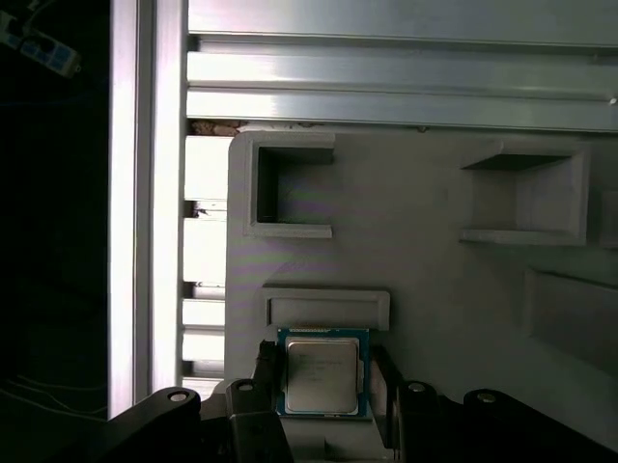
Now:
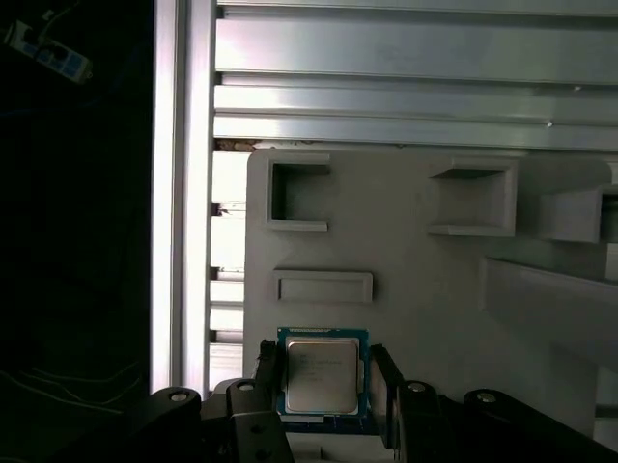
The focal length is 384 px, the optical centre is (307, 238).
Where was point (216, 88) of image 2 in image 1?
[190, 55]
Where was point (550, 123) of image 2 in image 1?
[614, 100]
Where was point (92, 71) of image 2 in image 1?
[80, 65]
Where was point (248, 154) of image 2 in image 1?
[230, 139]
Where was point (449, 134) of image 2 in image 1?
[485, 114]
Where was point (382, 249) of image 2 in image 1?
[401, 260]
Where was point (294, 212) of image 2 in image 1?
[288, 213]
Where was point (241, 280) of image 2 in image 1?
[222, 298]
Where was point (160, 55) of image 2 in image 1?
[119, 14]
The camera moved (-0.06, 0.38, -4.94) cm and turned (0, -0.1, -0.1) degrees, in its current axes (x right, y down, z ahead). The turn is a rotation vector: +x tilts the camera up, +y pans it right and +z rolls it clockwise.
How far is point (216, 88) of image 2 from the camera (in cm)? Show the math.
Same point in image 1: (190, 55)
Lens distortion: small
Without the rotation = (190, 55) rotated by (0, 0.1, 0.1) degrees = (191, 55)
Parallax in y = 55 - 88 = -33 px
Pixels from centre = 55 - 238 = -183 px
Depth = (focal length × move down - pixels from centre × move ahead) / parallax = (384 × 0.38 - (-183) × (-4.94)) / (-33) = (145.92 - 904.02) / (-33) = -758.1 / (-33) = 23.0 cm
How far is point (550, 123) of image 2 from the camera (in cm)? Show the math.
Same point in image 1: (614, 100)
Lens distortion: small
Without the rotation = (614, 100) rotated by (0, 0.1, 0.1) degrees = (615, 100)
Parallax in x = 615 - 550 = 65 px
Pixels from centre = 615 - 307 = 308 px
Depth = (focal length × move right - pixels from centre × move ahead) / parallax = (384 × (-0.06) - 308 × (-4.94)) / 65 = (-23.04 - (-1521.52)) / 65 = 1498.48 / 65 = 23.1 cm
